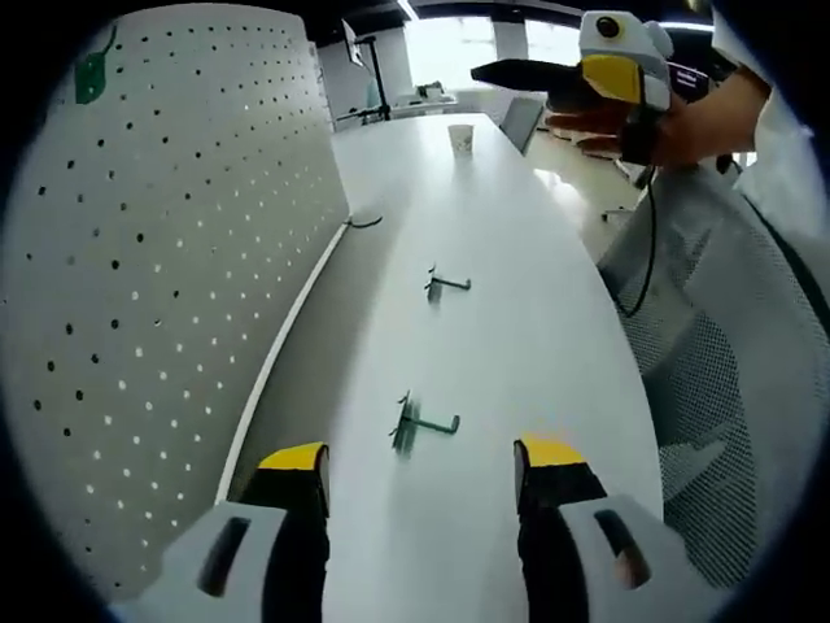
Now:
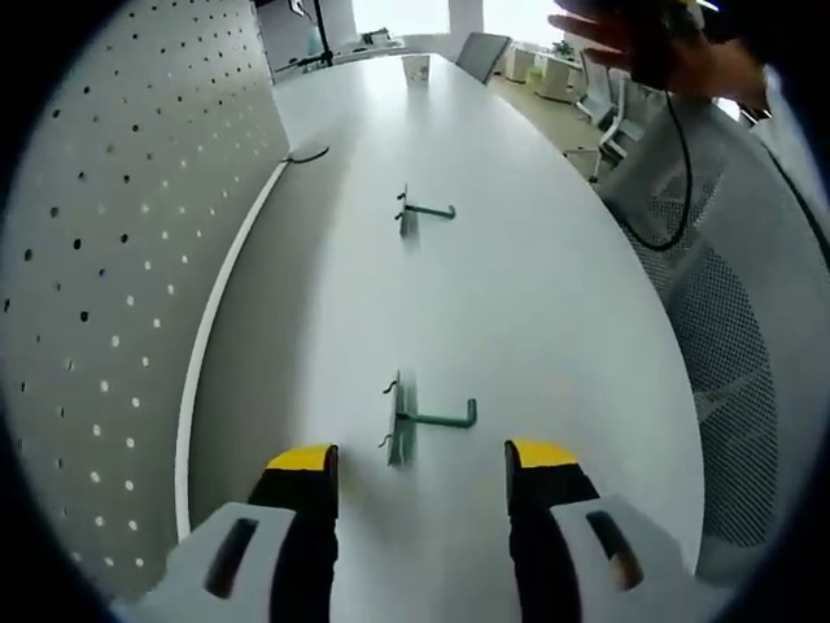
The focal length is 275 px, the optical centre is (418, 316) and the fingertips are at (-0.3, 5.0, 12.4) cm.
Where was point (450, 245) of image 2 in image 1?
[464, 310]
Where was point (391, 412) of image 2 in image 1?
[400, 415]
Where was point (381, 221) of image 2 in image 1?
[416, 287]
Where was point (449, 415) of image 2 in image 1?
[439, 424]
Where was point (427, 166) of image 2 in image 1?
[458, 242]
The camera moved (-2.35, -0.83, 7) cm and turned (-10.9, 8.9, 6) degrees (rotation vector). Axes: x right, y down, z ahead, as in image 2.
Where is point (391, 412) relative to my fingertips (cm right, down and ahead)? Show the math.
Match in image 1: (400, 415)
Lens distortion: too large to triangulate
Depth ≈ 13.3 cm
Right of the camera ≈ -1.4 cm
Down from the camera ≈ 4.8 cm
From the fingertips = (right, down, depth) − fingertips = (-1.4, 4.8, 13.3) − (-0.3, 5.0, 12.4) = (-1.1, -0.2, 0.9) cm
Between the fingers? maybe
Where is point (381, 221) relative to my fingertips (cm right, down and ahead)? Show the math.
Match in image 1: (416, 287)
Lens distortion: too large to triangulate
Depth ≈ 20.6 cm
Right of the camera ≈ -2.9 cm
Down from the camera ≈ -7.5 cm
From the fingertips = (right, down, depth) − fingertips = (-2.9, -7.5, 20.6) − (-0.3, 5.0, 12.4) = (-2.6, -12.5, 8.2) cm
Between the fingers? no
